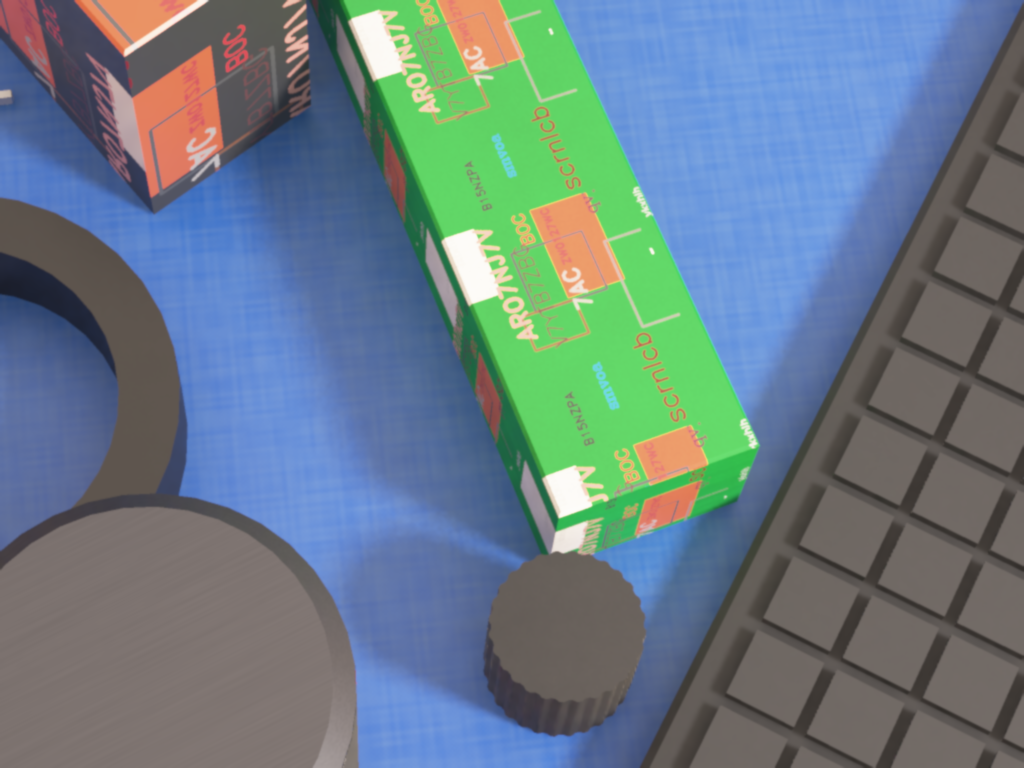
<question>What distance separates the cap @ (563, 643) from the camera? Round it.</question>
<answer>20 inches.</answer>
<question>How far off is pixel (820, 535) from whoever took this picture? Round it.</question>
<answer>21 inches.</answer>
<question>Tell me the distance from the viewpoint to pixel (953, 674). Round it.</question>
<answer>20 inches.</answer>
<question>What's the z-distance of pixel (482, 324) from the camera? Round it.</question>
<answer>21 inches.</answer>
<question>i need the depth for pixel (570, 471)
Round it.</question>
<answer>20 inches.</answer>
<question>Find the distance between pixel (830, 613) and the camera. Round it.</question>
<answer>21 inches.</answer>
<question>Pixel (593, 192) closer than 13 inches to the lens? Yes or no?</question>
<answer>No.</answer>
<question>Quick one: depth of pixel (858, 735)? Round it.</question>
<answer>20 inches.</answer>
